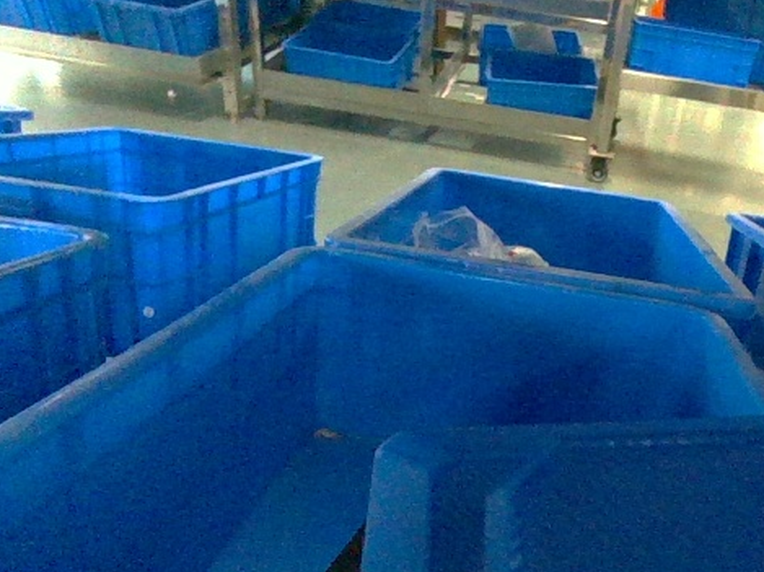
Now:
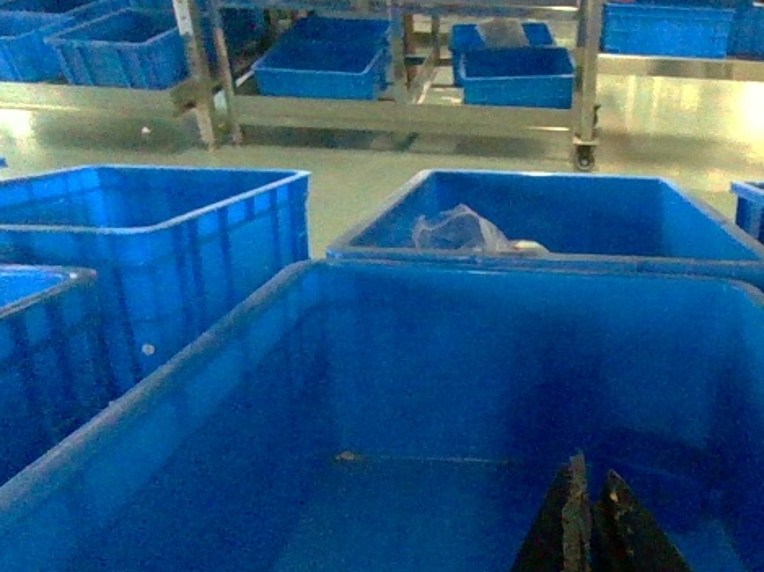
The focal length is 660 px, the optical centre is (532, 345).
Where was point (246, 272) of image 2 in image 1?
[251, 249]
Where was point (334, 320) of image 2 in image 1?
[326, 305]
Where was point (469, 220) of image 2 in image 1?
[468, 223]
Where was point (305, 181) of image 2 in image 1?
[318, 166]
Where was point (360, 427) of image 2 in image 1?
[340, 408]
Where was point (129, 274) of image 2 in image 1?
[139, 240]
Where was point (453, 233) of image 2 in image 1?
[452, 233]
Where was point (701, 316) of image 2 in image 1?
[668, 340]
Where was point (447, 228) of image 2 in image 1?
[446, 228]
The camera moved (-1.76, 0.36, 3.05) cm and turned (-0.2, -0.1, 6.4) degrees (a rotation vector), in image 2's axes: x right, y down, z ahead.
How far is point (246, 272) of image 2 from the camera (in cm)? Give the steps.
Match in image 1: (251, 249)
Lens distortion: small
Corrected for the turn = (251, 249) rotated by (0.2, 0.1, -6.4) degrees = (243, 279)
Parallax in y = 279 - 272 = 7 px, too small to triangulate
Estimated depth ≈ 73.0 cm
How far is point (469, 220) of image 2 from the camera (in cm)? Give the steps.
Match in image 1: (468, 223)
Lens distortion: small
Corrected for the turn = (468, 223) rotated by (0.2, 0.1, -6.4) degrees = (456, 228)
Parallax in x = 456 - 469 = -13 px
Pixels from centre = 456 - 532 = -76 px
Depth = (focal length × move right - pixels from centre × move ahead) / parallax = (660 × (-1.76) - (-76) × 3.05) / (-13) = (-1161.6 - (-231.8)) / (-13) = -929.8 / (-13) = 71.5 cm
